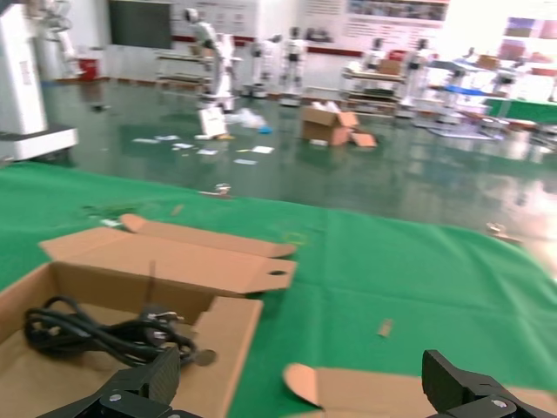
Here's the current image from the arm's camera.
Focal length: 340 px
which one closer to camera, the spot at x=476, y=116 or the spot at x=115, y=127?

the spot at x=115, y=127

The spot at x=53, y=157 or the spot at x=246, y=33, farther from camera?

the spot at x=246, y=33

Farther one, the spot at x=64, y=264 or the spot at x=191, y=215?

the spot at x=191, y=215

